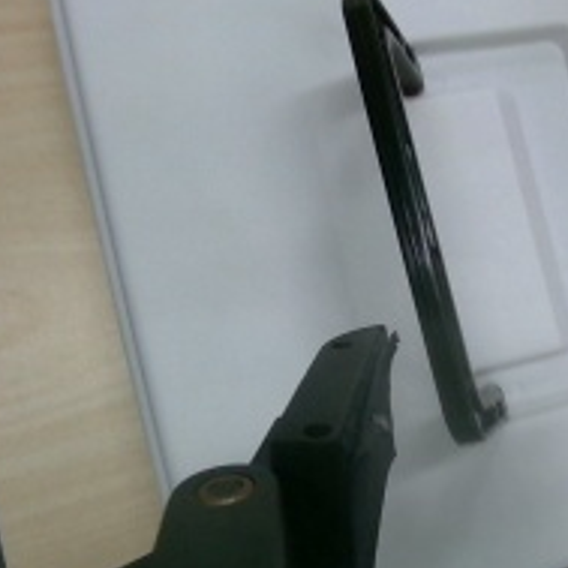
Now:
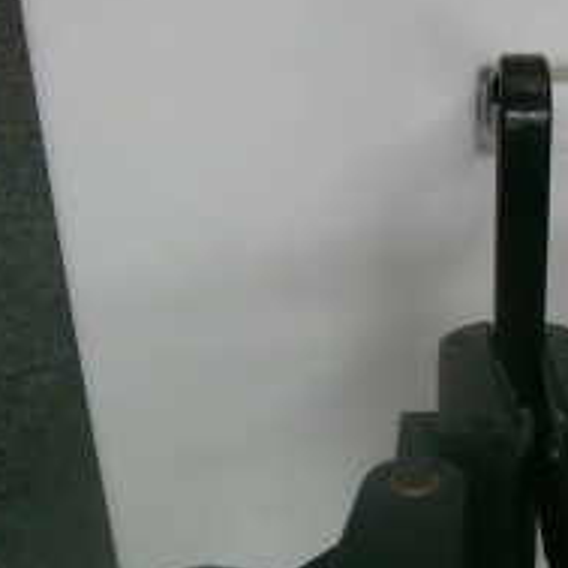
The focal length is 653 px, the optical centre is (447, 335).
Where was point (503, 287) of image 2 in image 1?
moved
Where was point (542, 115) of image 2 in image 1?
moved
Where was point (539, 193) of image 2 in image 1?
moved
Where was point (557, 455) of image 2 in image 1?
on the gripper
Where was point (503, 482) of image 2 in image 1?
on the gripper
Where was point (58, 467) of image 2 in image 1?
out of view
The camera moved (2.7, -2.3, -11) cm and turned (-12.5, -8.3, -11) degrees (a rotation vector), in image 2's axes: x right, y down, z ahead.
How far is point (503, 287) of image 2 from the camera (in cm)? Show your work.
Match in image 1: it moved, so can't triangulate
Estimated depth ≈ 9.4 cm
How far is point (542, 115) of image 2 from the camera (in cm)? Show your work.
Match in image 1: it moved, so can't triangulate
Estimated depth ≈ 8.7 cm
